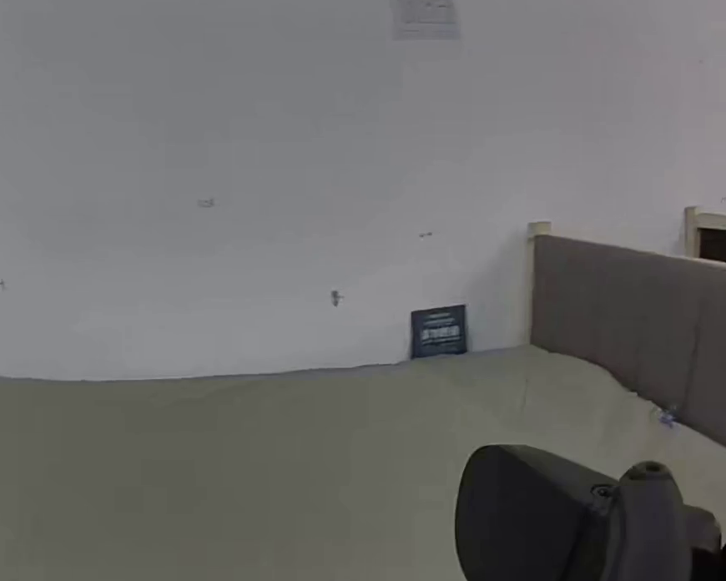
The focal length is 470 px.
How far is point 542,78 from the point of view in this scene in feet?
4.532

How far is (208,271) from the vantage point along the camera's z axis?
1.223 m

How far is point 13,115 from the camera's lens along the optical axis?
1000 millimetres

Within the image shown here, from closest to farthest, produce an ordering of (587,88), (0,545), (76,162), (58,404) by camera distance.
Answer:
(0,545) < (58,404) < (76,162) < (587,88)

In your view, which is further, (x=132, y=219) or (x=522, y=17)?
(x=522, y=17)

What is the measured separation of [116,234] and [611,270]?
1248 millimetres

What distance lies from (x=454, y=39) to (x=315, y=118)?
0.501 metres

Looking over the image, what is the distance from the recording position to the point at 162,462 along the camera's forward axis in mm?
781

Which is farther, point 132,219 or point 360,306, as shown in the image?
point 360,306

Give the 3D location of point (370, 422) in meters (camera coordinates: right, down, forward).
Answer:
(0.024, 0.271, 0.974)

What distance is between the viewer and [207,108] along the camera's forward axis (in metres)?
1.145

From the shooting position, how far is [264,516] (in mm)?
664

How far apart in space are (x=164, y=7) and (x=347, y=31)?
52.3 centimetres

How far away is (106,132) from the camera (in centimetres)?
108.4

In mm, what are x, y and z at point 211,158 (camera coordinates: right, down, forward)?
(-392, -350, 1172)

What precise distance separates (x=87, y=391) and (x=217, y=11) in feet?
3.582

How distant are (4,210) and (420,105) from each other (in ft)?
4.065

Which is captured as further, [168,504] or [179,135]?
[179,135]

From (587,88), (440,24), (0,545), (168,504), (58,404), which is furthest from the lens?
(587,88)

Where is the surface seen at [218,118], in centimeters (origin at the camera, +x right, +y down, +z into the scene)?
(-37.1, -45.8, 115.7)

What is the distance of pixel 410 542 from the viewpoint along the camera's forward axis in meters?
0.623

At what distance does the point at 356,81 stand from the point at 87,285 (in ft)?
3.108

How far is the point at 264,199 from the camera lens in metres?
1.228
